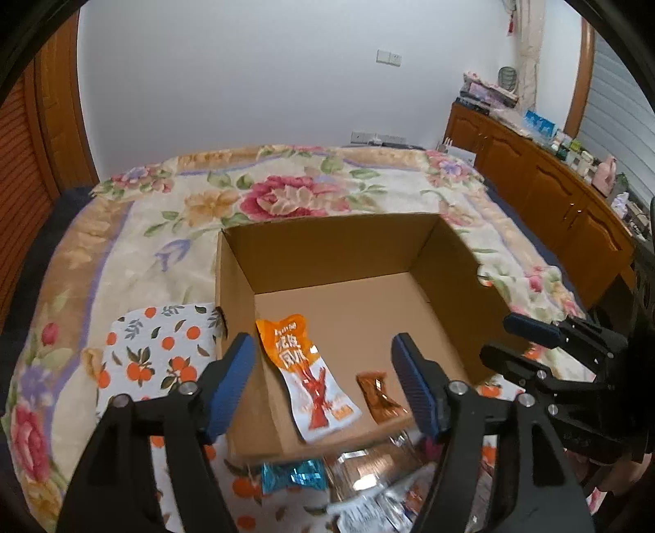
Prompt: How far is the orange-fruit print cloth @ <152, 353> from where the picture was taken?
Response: 0.274m

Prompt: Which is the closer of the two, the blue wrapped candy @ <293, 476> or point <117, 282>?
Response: the blue wrapped candy @ <293, 476>

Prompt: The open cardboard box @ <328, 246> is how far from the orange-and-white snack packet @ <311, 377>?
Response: 0.167m

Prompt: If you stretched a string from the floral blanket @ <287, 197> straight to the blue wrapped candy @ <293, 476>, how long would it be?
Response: 0.577m

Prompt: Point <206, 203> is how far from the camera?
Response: 0.562m

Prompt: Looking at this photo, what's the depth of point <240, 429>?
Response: 0.152m

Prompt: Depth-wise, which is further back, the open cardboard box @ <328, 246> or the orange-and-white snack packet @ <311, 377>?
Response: the open cardboard box

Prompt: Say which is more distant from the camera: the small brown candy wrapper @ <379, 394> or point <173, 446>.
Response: the small brown candy wrapper @ <379, 394>

